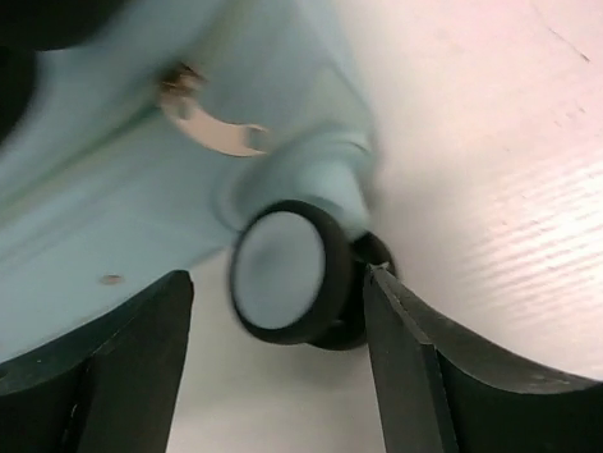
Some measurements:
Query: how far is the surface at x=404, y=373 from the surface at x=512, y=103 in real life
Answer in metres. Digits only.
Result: 0.160
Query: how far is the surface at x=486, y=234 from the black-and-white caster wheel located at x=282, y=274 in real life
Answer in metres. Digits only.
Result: 0.084
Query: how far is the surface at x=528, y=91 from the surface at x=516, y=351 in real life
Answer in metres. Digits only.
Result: 0.109
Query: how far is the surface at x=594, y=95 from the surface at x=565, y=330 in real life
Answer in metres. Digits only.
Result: 0.095
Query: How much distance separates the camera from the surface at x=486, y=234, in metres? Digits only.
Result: 0.204
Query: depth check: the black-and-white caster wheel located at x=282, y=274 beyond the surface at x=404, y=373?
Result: Yep
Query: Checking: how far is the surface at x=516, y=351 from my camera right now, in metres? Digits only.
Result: 0.184
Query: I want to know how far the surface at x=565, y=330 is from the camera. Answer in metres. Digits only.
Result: 0.179
